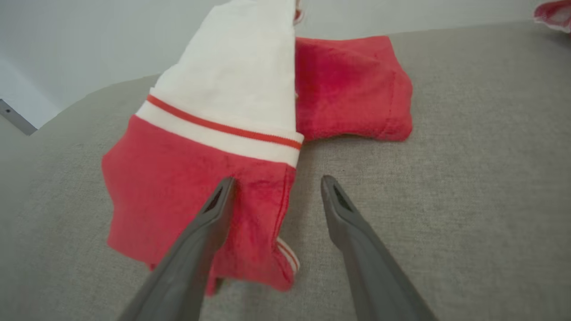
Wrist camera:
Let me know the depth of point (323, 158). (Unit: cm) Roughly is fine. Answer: Depth: 15 cm.
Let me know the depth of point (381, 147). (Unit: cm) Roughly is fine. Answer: Depth: 15 cm.
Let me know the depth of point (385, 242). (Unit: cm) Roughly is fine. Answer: Depth: 11 cm.
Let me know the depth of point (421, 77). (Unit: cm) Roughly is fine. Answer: Depth: 19 cm.
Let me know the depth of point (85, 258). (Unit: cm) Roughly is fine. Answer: Depth: 15 cm.
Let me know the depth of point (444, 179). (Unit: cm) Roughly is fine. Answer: Depth: 12 cm.
